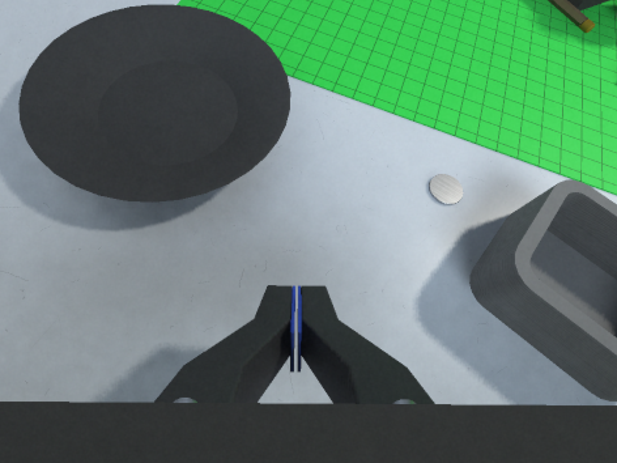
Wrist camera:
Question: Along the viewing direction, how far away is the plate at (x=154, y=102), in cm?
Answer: 20.5 cm

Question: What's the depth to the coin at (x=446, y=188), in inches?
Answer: 8.3 in

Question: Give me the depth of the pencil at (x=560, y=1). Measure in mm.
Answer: 304 mm

